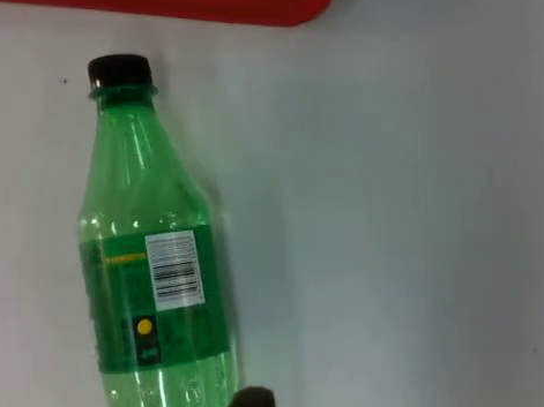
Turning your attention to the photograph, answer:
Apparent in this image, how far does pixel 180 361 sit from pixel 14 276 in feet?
0.419

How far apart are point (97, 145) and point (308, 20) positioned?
123 mm

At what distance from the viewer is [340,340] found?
0.356 m

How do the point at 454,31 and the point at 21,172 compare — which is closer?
the point at 454,31

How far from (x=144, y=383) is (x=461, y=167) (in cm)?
18.5

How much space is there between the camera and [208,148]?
374mm

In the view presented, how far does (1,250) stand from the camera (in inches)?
15.34

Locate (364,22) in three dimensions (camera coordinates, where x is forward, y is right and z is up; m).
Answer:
(0.365, 0.047, 0.093)

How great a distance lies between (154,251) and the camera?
0.315 metres

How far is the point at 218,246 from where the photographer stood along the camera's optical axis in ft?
1.214

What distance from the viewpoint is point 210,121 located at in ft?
1.231

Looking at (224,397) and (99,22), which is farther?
(99,22)

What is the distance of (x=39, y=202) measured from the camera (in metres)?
0.388

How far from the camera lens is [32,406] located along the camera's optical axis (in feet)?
1.252

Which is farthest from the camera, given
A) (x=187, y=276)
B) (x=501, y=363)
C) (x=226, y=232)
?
(x=226, y=232)

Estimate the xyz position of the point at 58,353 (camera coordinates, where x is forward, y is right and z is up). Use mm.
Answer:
(381, -114, -81)

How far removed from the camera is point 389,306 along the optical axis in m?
0.353

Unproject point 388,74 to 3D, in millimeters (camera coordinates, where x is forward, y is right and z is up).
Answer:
(361, 60, 66)

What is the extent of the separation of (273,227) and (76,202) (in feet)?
0.351

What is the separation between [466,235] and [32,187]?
9.06 inches

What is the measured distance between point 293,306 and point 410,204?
79 mm

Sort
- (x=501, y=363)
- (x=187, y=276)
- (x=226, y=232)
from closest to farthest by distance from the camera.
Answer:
(x=187, y=276) < (x=501, y=363) < (x=226, y=232)

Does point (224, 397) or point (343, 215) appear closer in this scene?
point (224, 397)
